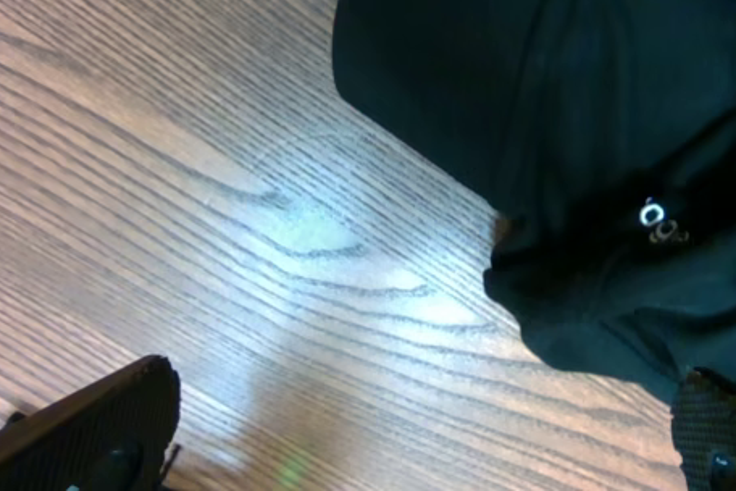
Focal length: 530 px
Distance between end-effector fingertips and the black cloth located at (644,65)?
0.110 m
